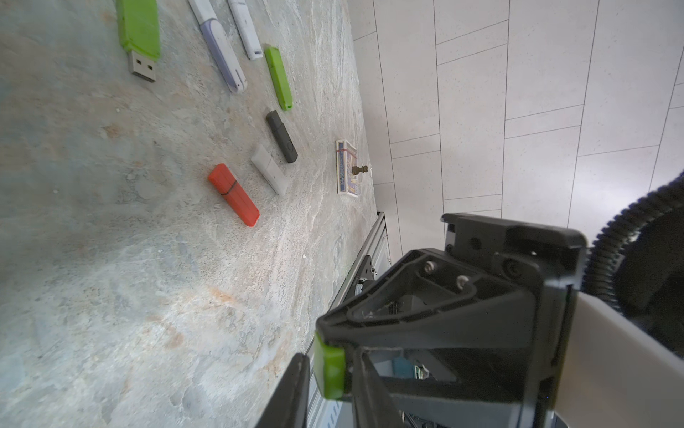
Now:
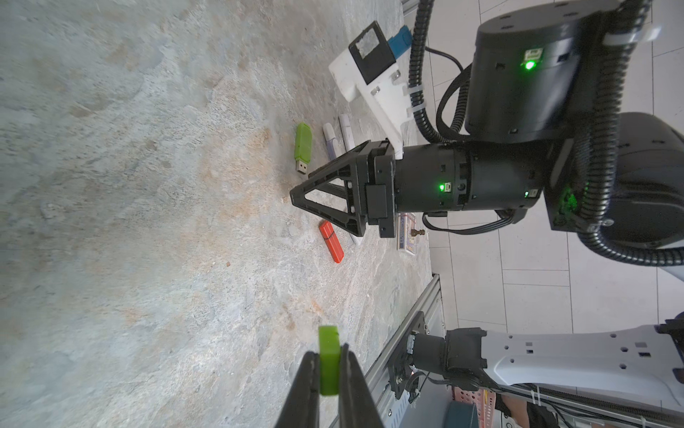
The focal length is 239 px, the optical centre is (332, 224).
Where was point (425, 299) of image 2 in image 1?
[371, 240]
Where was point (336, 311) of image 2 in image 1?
[258, 291]
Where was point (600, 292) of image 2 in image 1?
[524, 211]
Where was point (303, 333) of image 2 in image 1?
[202, 341]
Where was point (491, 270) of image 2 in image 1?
[433, 201]
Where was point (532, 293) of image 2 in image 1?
hidden
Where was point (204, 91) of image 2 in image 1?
out of view
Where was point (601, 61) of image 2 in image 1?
moved
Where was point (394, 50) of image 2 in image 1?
moved
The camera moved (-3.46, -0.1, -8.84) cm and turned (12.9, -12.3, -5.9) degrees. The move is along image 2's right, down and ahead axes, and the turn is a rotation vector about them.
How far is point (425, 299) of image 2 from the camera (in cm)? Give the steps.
In image 1: (371, 240)
Lens distortion: small
Corrected for the turn = (371, 240) rotated by (-12.9, 12.3, 5.9) degrees = (425, 306)
Shift in y = 306 - 299 = 7 px, too small to triangulate
Depth by eye ≈ 59.5 cm
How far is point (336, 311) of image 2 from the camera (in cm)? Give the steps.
In image 1: (258, 291)
Lens distortion: small
Corrected for the turn = (258, 291) rotated by (-12.9, 12.3, 5.9) degrees = (298, 343)
Shift in x = 298 - 336 = -38 px
Pixels from centre = 298 - 332 = -34 px
Depth = (focal length * move right - pixels from centre * move ahead) / shift = (239 * (-3.46) - (-34) * (-8.84)) / (-38) = (-826.94 - 300.56) / (-38) = -1127.5 / (-38) = 29.7 cm
